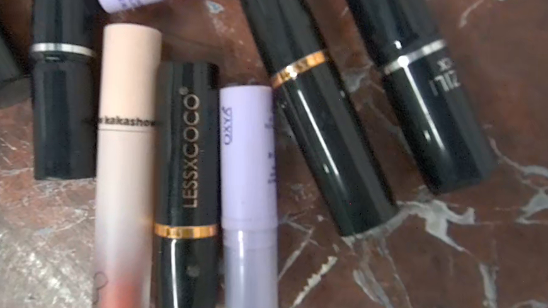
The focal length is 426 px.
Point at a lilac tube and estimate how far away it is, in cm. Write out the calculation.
Pixel: (249, 233)
Edges: (222, 231), (277, 228)
Size in the image = √((277 - 222)² + (231 - 228)²) = 55 px
Actual size ≈ 1.7 cm
Depth = focal length × actual size / size in the image = 426 × 1.7 / 55 = 13.2 cm
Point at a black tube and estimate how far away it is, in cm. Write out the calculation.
Pixel: (186, 200)
Edges: (156, 200), (220, 202)
Size in the image = √((220 - 156)² + (202 - 200)²) = 64 px
Actual size ≈ 2.0 cm
Depth = focal length × actual size / size in the image = 426 × 2.0 / 64 = 13.3 cm
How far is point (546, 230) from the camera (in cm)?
13.2
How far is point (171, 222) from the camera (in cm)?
12.9
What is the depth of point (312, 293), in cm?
14.2
